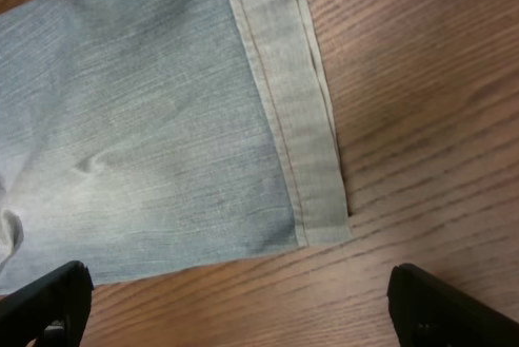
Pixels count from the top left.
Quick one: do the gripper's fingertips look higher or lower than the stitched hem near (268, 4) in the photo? In the photo, the gripper's fingertips appear lower than the stitched hem near (268, 4).
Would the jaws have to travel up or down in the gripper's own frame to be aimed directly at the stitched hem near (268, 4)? Shift up.
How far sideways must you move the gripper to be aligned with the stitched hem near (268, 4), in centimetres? About 1.6 cm to the right, I think.
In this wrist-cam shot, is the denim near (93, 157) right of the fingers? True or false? false
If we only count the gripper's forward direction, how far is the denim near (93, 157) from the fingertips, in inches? I'd say 6.4 in.
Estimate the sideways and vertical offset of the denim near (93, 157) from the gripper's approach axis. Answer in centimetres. Move 11.2 cm to the left and 3.7 cm down.
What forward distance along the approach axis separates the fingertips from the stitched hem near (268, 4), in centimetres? Close to 13.7 cm.
